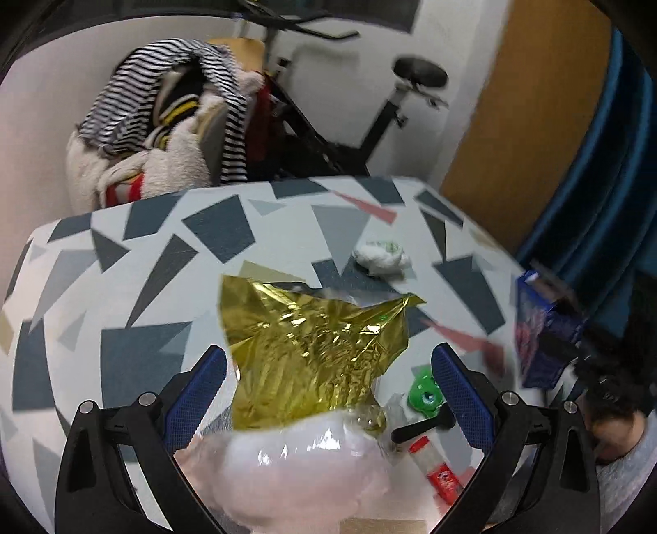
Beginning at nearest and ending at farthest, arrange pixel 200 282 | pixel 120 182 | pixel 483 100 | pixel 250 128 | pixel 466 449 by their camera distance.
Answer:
pixel 466 449 → pixel 200 282 → pixel 483 100 → pixel 120 182 → pixel 250 128

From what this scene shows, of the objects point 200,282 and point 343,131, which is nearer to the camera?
point 200,282

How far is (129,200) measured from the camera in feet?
1.57

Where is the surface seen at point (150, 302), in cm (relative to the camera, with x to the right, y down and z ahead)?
(-20.0, 3.4, 23.6)

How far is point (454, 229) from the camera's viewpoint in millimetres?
460

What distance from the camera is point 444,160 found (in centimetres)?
103.0

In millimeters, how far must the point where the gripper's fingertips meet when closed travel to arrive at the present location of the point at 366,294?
180

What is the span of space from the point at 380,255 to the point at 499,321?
21.7 centimetres

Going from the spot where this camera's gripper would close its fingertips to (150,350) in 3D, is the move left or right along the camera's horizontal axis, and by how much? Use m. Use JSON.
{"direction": "left", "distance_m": 0.178}

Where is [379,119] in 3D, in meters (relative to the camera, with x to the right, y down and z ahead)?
(0.192, -0.560, 0.786)

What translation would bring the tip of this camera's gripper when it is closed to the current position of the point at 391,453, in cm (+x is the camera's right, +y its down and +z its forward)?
(5.9, 12.8, 5.0)

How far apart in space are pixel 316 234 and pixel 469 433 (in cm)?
32.5

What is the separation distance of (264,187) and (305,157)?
1.806 feet

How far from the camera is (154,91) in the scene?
400 mm

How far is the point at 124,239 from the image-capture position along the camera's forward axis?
287mm

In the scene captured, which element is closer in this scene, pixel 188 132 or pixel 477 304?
pixel 477 304

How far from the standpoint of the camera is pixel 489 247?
449mm

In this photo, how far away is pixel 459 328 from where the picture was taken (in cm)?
29.2

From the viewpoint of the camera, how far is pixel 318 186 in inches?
18.34

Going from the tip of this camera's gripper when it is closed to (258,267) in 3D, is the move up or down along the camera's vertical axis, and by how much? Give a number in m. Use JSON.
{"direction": "up", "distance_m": 0.042}

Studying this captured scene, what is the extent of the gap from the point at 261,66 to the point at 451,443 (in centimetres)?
100.3

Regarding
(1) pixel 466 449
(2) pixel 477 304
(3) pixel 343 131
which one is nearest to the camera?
(1) pixel 466 449

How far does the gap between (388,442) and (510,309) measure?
0.30 m

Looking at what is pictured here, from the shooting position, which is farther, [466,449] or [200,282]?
[200,282]

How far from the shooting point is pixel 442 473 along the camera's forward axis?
0.16 m

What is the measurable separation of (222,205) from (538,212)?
0.77 meters

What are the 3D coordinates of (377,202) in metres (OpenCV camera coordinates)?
(0.098, -0.135, 0.465)
